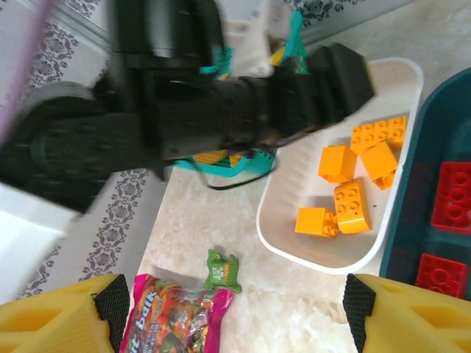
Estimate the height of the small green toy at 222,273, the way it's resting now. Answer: approximately 0.8 inches
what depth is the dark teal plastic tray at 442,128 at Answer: approximately 11.5 inches
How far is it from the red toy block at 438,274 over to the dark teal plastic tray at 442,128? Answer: approximately 5.7 inches
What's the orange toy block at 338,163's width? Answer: approximately 1.7 inches
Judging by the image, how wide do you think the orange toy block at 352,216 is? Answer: approximately 1.3 inches
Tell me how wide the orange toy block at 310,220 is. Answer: approximately 1.3 inches
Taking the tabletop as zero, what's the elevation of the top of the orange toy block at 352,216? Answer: approximately 0.9 inches
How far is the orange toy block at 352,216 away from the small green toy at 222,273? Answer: approximately 8.7 inches
